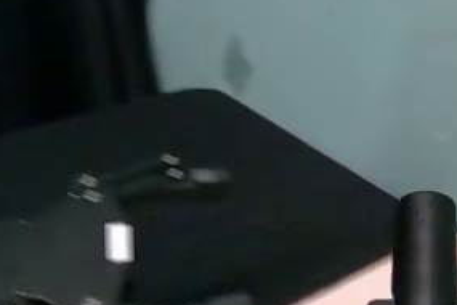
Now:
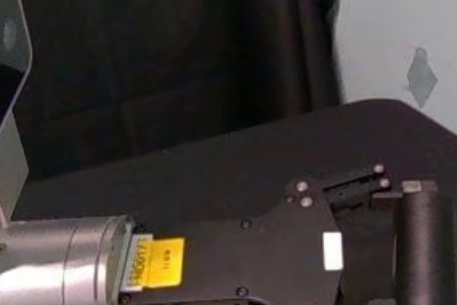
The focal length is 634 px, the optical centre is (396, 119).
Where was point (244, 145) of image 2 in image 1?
[46, 140]
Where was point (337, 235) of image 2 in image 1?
[124, 227]
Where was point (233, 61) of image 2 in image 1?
[33, 51]
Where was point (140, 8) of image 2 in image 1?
out of view
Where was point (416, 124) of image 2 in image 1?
[231, 113]
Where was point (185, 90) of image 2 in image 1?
out of view
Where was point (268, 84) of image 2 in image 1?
[76, 74]
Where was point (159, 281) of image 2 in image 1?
out of view
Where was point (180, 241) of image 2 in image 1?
out of view
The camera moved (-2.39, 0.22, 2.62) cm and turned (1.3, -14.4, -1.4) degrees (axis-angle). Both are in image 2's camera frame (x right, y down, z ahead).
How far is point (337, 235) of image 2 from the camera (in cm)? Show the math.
In image 1: (124, 227)
Lens distortion: small
Without the rotation = (124, 227) rotated by (-1.3, 14.4, 1.4) degrees = (294, 229)
Parallax in x = 294 - 337 = -43 px
Pixels from centre = 294 - 396 = -102 px
Depth = (focal length * move right - pixels from centre * move ahead) / parallax = (634 * (-2.39) - (-102) * 2.62) / (-43) = (-1515.26 - (-267.24)) / (-43) = -1248.02 / (-43) = 29.0 cm
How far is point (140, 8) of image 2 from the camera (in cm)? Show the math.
In image 1: out of view, so can't triangulate
Estimated depth: about 81.0 cm
